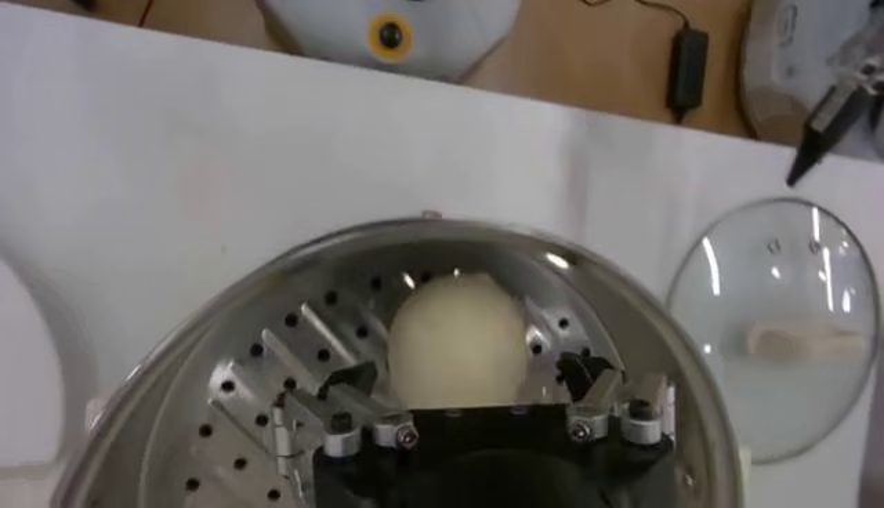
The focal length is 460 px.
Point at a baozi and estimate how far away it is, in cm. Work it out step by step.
Location: (456, 331)
Edge pixels: (389, 344), (525, 337)
Size in the image = √((525 - 389)² + (344 - 337)²) = 136 px
Physical size ≈ 6.8 cm
Depth = focal length · physical size / size in the image = 460 · 6.8 / 136 = 23.0 cm
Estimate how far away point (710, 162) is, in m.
0.456
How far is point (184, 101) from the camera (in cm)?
34.1
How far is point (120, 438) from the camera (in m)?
0.173
